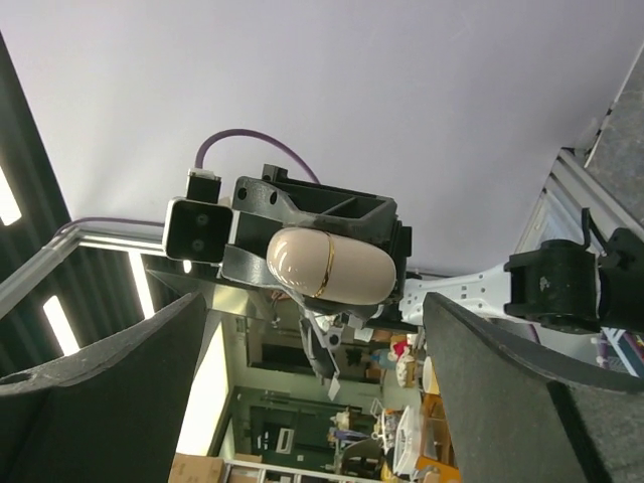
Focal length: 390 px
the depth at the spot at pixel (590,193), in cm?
About 54.4 cm.

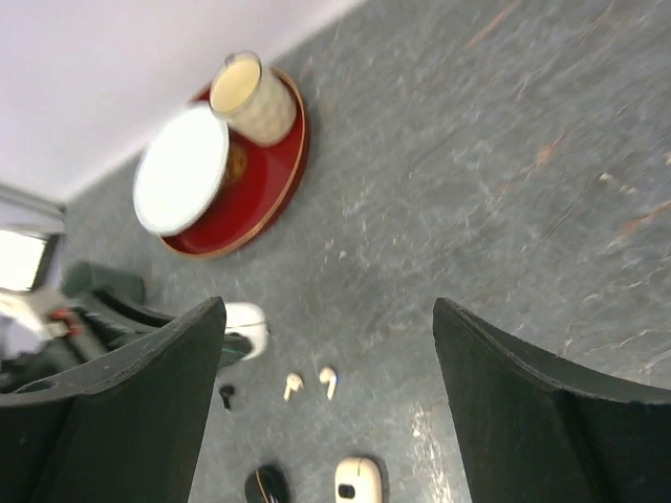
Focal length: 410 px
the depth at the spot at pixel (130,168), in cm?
About 76.5 cm.

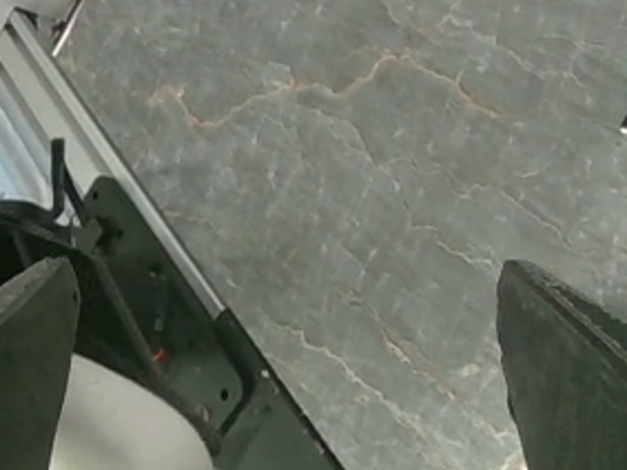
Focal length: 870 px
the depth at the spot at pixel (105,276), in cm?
About 22.2 cm.

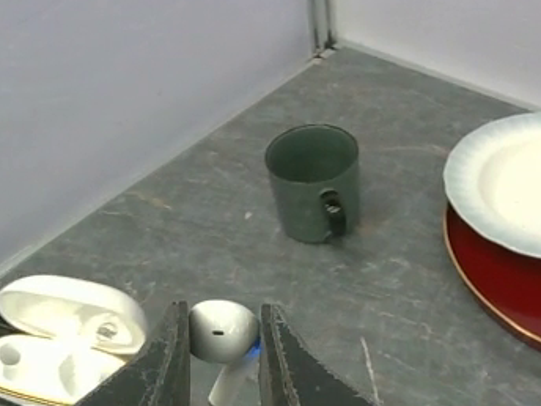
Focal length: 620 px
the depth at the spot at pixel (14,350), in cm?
About 20.2 cm.

